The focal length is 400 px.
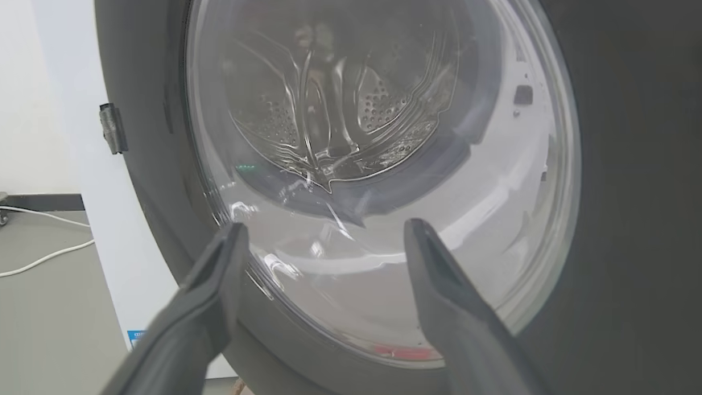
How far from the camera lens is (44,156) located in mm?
972

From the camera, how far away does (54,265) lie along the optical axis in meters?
0.860

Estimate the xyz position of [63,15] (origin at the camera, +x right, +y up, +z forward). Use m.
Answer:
(-0.261, 0.165, 0.346)

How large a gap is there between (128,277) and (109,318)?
33.3 centimetres

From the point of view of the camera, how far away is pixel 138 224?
45.7cm

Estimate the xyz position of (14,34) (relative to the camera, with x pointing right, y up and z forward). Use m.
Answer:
(-0.730, 0.353, 0.818)

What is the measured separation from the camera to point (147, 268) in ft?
1.599

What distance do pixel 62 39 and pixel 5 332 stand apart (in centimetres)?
64.0

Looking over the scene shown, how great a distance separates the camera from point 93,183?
42.3 cm

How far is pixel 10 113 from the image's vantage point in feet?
2.964

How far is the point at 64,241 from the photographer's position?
3.091 ft

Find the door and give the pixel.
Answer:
(676, 168)

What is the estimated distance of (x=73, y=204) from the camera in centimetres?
104.5
